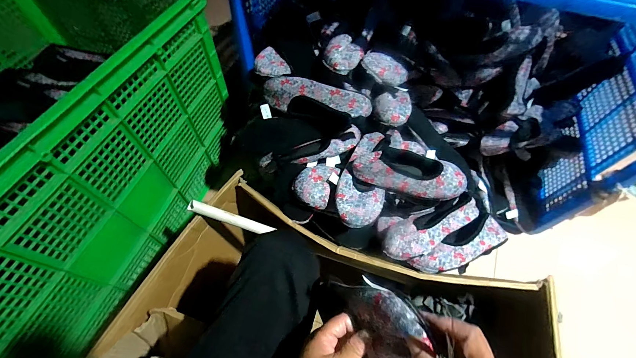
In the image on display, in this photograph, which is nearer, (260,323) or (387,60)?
(260,323)

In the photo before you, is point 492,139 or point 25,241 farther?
point 492,139

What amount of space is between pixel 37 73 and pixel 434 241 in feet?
3.736

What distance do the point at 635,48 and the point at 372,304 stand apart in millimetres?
1083

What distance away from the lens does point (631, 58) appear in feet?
2.593

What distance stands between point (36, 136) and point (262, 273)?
15.93 inches

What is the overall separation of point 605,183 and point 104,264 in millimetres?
1228

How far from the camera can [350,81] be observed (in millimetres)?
671

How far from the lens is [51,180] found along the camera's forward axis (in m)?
0.479

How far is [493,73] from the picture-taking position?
79.1 cm

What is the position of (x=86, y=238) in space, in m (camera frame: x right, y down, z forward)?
(-0.472, 0.120, 0.568)

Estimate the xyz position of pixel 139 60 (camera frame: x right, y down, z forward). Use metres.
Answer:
(-0.368, -0.245, 0.578)

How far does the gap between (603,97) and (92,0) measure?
5.087 feet

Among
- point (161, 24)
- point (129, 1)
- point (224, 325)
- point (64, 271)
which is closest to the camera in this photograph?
point (224, 325)

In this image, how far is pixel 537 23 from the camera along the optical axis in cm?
82.3

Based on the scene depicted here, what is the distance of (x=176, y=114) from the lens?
0.732m

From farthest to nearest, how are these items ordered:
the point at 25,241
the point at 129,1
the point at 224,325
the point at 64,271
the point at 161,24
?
the point at 129,1, the point at 161,24, the point at 64,271, the point at 25,241, the point at 224,325

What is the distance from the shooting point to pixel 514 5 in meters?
0.813

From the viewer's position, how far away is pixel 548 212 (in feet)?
2.884

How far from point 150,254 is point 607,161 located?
4.094 ft

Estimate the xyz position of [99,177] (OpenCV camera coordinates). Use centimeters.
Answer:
(-44.2, -0.3, 56.4)

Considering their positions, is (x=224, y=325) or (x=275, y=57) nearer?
(x=224, y=325)

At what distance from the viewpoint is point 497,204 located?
0.876 metres
